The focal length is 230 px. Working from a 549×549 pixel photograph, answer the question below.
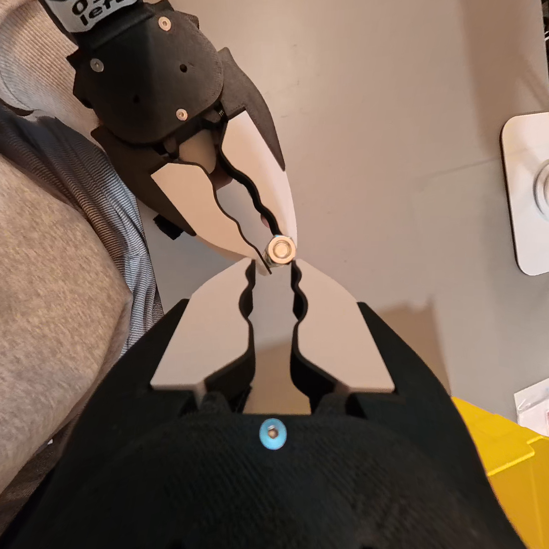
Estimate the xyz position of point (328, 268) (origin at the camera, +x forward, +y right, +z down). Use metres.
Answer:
(0.283, 0.066, -0.007)

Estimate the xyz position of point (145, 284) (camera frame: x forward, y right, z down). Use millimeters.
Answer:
(325, -181, 15)

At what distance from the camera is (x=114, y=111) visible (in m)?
0.120

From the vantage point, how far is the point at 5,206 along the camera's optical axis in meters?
0.200

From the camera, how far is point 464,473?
0.159ft

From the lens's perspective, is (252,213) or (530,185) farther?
(530,185)

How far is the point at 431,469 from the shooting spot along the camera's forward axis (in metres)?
0.046

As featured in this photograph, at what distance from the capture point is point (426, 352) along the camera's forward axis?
0.314 metres

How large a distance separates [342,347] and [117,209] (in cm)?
33.5

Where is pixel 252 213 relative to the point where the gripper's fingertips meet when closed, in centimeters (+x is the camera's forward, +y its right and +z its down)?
(11.8, -2.5, -6.3)

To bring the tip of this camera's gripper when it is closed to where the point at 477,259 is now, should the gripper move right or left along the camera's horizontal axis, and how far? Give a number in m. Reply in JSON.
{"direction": "right", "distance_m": 0.287}

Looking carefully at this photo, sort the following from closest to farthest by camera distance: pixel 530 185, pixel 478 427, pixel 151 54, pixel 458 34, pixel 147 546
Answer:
pixel 147 546 < pixel 151 54 < pixel 478 427 < pixel 458 34 < pixel 530 185

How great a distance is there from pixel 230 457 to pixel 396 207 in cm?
32.6

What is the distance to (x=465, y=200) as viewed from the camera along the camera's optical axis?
0.317 metres

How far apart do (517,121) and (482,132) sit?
57 mm

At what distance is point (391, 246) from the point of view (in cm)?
29.9

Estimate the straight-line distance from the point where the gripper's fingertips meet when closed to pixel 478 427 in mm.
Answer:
311

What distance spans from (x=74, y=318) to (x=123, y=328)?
0.051 metres

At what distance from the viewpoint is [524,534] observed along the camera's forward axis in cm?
27.3

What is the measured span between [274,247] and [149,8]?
135 mm

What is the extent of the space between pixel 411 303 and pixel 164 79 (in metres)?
0.335

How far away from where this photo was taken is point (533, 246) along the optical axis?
338mm

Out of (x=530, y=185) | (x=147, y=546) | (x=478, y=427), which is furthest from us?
(x=530, y=185)

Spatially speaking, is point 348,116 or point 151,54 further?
point 348,116

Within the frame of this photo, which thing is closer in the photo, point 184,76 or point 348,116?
point 184,76

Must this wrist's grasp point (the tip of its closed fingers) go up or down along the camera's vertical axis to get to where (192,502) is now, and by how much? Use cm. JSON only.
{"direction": "down", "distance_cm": 4.8}

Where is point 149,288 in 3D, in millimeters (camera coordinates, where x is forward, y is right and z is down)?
(329, -178, 19)
